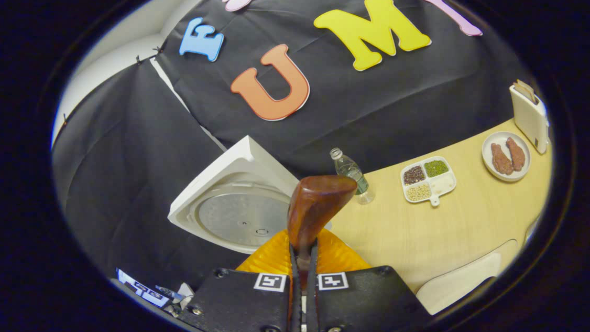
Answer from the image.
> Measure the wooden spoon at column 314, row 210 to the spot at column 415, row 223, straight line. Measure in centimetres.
approximately 40.9 centimetres
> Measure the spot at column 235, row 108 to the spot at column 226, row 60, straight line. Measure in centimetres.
approximately 25.7 centimetres
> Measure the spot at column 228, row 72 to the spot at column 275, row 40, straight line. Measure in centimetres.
approximately 24.5 centimetres
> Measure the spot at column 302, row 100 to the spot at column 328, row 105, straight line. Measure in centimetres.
approximately 10.5 centimetres
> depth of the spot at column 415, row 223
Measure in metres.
approximately 0.325 metres
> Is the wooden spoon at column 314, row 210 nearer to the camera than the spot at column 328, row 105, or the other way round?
the wooden spoon at column 314, row 210
